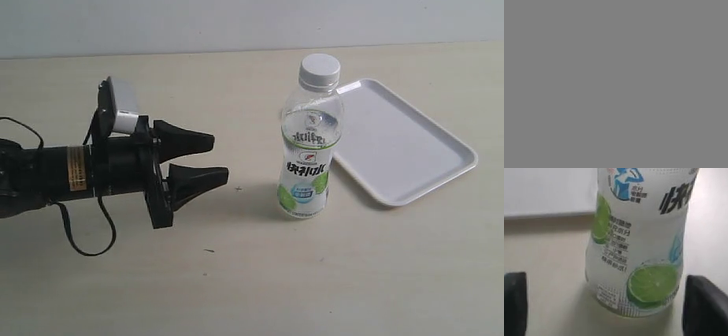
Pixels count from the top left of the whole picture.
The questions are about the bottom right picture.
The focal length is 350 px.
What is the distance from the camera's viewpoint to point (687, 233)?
0.322m

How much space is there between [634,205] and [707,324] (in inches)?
3.89

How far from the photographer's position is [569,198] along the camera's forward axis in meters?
0.349

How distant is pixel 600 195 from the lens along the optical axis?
206 mm

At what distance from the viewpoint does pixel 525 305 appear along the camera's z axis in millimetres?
121

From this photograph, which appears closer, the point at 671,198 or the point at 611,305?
the point at 671,198

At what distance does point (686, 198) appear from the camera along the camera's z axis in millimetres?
196

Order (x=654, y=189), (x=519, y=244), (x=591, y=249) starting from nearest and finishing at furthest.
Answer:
(x=654, y=189) < (x=591, y=249) < (x=519, y=244)

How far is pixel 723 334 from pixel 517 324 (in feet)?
0.192

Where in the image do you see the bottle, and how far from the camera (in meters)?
(650,192), 0.182 meters

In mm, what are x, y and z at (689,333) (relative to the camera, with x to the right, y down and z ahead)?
(23, 26, 119)

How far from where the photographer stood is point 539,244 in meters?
0.293

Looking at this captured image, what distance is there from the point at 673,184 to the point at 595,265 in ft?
0.257

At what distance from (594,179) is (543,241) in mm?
115

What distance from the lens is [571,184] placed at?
367 millimetres

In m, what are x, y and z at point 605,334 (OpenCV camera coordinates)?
(-0.007, 0.052, 0.233)

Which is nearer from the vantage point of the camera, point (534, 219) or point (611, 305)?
point (611, 305)

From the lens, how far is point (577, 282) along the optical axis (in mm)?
265
